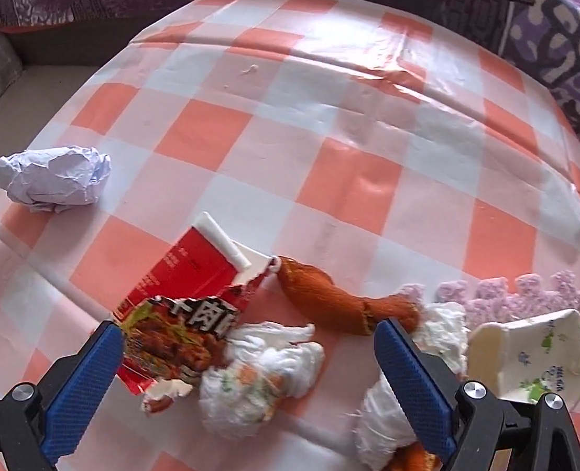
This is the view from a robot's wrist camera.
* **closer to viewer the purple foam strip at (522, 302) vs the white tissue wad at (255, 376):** white tissue wad
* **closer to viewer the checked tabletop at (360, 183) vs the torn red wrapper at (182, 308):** torn red wrapper
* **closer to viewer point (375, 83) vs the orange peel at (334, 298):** orange peel at (334, 298)
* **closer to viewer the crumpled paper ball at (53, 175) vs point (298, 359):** point (298, 359)
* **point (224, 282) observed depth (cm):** 14.1
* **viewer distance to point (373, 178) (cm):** 20.3
